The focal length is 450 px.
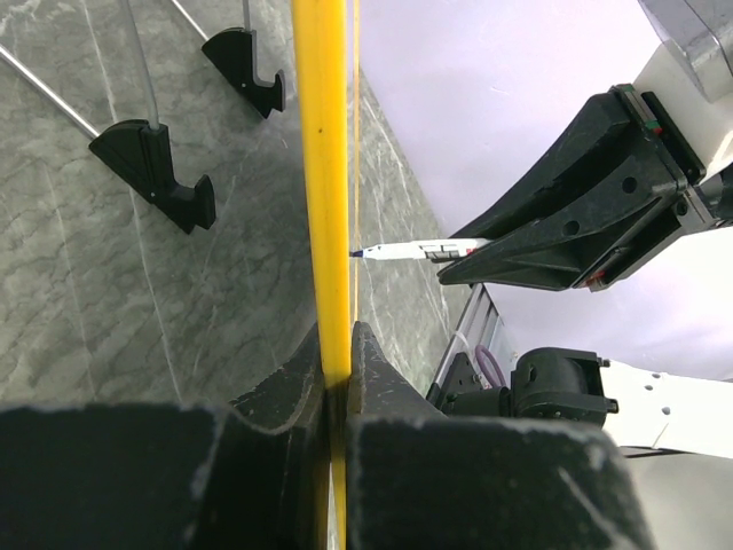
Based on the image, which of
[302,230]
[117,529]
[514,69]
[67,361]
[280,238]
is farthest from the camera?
[514,69]

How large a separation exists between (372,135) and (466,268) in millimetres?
352

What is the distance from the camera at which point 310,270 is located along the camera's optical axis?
0.364 meters

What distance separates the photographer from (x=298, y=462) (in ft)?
0.171

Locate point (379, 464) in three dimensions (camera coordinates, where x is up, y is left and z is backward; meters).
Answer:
(-0.013, -0.001, -0.032)

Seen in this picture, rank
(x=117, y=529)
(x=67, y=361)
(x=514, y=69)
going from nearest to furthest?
1. (x=117, y=529)
2. (x=67, y=361)
3. (x=514, y=69)

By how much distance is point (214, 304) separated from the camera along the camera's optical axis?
0.274 m

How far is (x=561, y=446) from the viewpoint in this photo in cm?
3.3

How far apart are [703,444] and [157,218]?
43.4cm

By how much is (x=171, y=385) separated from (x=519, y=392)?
29.3 centimetres

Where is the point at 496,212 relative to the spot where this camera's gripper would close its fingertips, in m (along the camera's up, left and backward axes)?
(0.054, -0.078, -0.097)

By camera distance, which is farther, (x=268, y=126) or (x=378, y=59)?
(x=378, y=59)

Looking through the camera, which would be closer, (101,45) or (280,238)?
(101,45)

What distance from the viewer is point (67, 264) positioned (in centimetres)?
21.0

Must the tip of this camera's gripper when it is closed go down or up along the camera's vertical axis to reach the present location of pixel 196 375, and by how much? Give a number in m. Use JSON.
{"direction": "down", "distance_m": 0.036}

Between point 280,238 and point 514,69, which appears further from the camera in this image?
point 514,69

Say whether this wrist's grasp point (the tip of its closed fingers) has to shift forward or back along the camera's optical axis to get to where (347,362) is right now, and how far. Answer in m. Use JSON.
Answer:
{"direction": "back", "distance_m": 0.051}

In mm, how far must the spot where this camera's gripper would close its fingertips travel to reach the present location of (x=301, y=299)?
198

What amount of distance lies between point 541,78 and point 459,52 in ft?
0.356

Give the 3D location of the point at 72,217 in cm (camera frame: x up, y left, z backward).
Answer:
(3.0, 14.4, -21.9)

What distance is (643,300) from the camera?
0.629 m

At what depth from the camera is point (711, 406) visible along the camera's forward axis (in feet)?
1.166

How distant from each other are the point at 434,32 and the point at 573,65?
178 mm

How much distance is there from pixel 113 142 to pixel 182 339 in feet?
0.364

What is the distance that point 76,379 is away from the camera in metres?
0.198

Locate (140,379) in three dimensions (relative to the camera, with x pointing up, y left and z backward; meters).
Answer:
(-0.051, 0.112, -0.221)

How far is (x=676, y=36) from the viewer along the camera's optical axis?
0.519 feet
